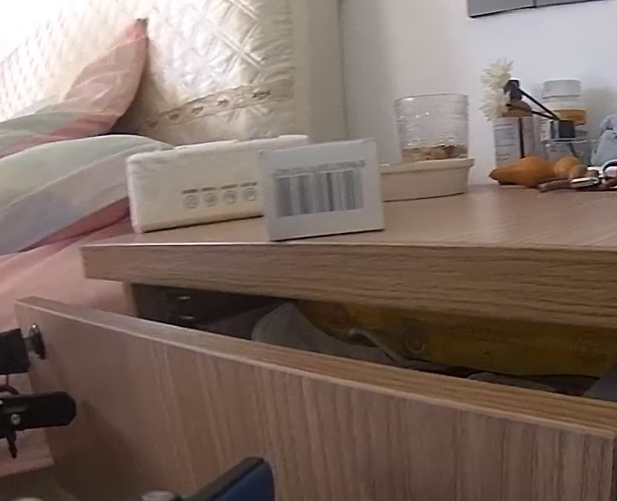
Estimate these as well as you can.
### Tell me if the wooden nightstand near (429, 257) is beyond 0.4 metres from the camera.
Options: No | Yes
No

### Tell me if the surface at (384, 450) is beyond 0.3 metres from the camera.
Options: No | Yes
No

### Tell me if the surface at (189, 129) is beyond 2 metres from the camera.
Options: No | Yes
No

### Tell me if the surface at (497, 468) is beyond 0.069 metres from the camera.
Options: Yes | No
Yes

